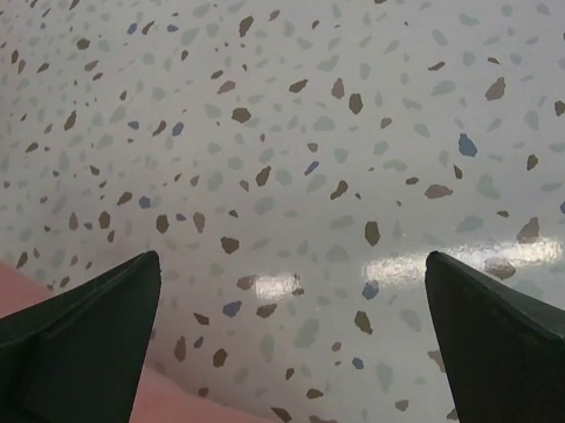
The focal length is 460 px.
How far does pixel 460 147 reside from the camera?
364 mm

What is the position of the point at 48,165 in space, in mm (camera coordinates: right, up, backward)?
(-263, 52, -522)

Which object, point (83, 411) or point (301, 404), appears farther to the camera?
point (301, 404)

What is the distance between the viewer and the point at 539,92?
35.2 cm

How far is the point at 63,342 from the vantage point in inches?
3.48

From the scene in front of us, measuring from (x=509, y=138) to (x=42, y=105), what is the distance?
508mm

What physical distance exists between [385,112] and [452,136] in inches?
2.37

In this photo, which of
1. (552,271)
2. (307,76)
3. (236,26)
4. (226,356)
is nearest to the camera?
(552,271)

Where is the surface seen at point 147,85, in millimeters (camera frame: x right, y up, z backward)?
(-145, 136, -500)

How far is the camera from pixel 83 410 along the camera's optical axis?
0.10m

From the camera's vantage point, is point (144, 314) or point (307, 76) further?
point (307, 76)

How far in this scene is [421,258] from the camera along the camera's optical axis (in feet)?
1.16

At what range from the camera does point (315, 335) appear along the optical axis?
1.204 ft

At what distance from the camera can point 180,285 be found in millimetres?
422

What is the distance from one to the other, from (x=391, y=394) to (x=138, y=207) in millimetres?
291

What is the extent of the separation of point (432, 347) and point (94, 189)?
36.6cm

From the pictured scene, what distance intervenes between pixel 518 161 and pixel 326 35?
210 mm

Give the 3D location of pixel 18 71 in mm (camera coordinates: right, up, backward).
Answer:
(-334, 177, -584)

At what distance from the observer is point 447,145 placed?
0.37 metres

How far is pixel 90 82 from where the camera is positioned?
20.98 inches

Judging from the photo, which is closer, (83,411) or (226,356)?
(83,411)

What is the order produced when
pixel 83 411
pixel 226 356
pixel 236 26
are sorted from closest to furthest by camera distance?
pixel 83 411 → pixel 226 356 → pixel 236 26

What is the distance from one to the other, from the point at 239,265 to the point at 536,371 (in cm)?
33.7
